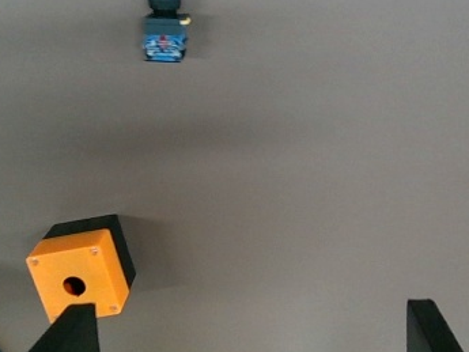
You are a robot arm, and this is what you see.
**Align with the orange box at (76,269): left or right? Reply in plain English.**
To reach the orange box at (76,269), the hand has to go left.

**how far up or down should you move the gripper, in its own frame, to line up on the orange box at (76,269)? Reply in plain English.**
The up/down offset of the orange box at (76,269) from the tool axis, in gripper coordinates, is 4.7in down.

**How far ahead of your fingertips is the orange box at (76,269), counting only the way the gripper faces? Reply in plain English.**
Along where the gripper points, the separation between its tips and the orange box at (76,269) is 12.6in.

